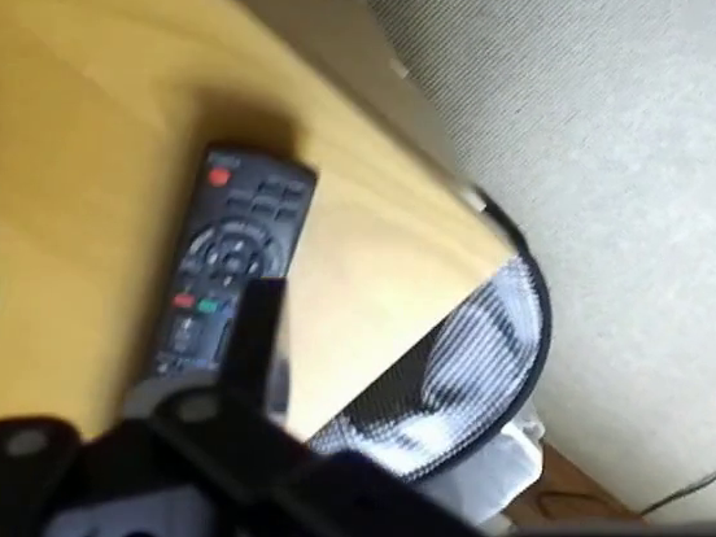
| the red corner button seen at <221, 175> depth (from camera) | 400mm |
| pixel <112, 244> to the red corner button seen at <221, 175> straight line | 65mm |
| pixel <344, 26> distance from lens | 574mm |
| camera-to-pixel <112, 244> distance | 426mm |
| farther of pixel <122, 263> and pixel <631, 315> | Pixel <631, 315> |
